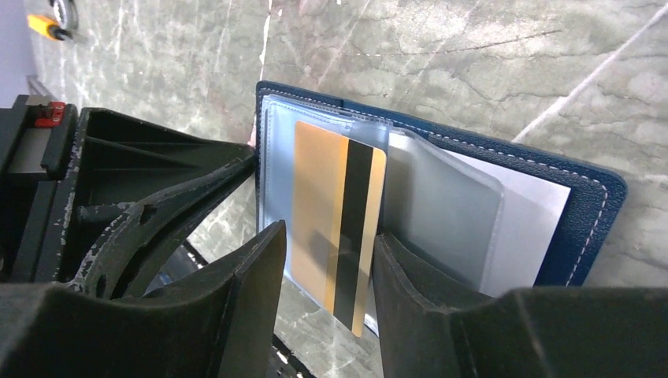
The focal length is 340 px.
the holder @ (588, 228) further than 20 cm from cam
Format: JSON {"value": false}
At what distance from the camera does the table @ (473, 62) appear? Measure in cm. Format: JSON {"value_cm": 11.3}
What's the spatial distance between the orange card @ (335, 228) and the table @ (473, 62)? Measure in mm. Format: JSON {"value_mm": 83}
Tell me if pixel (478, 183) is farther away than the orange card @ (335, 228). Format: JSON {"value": false}
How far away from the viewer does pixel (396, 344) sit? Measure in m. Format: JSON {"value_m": 0.078}
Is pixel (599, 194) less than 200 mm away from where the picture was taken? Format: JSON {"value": true}
